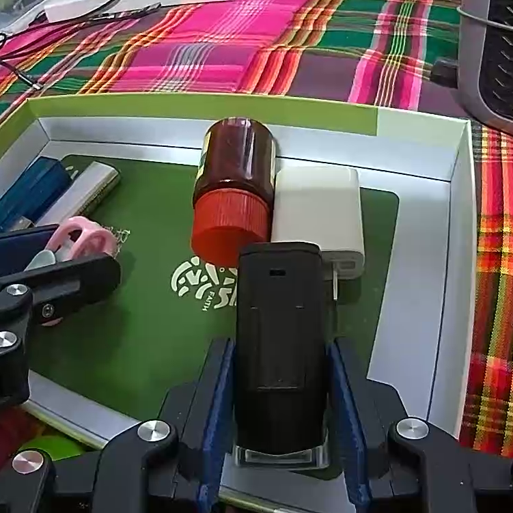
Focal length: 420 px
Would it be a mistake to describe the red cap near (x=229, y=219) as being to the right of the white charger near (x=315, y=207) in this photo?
yes
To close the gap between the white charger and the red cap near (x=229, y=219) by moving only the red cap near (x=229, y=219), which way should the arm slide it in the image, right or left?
right
